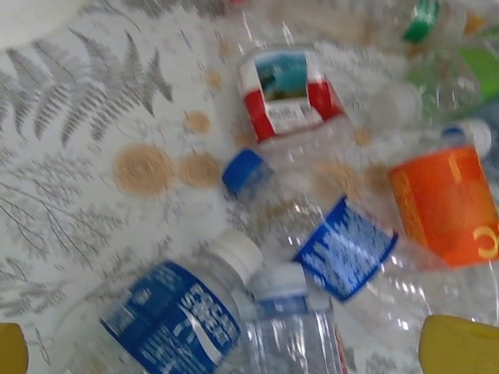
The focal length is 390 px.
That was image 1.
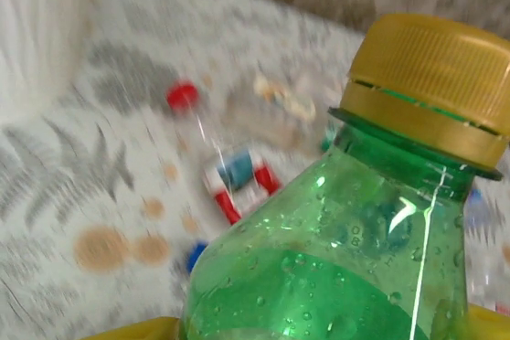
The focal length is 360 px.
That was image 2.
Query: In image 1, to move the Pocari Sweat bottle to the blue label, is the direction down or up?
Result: up
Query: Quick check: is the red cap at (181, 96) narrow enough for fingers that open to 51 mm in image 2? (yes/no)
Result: yes
